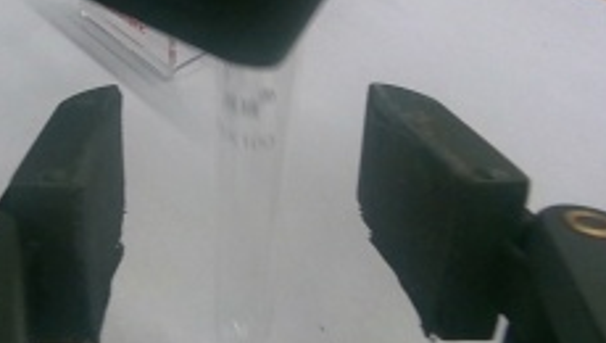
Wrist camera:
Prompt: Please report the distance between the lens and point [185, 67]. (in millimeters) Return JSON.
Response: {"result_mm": 279}

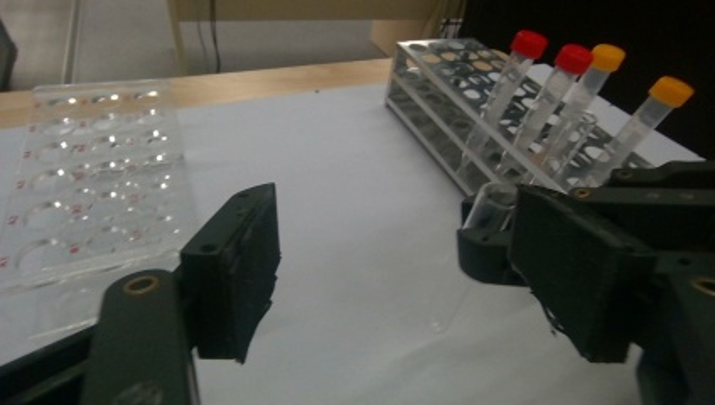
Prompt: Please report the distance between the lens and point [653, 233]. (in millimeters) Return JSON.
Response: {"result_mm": 142}

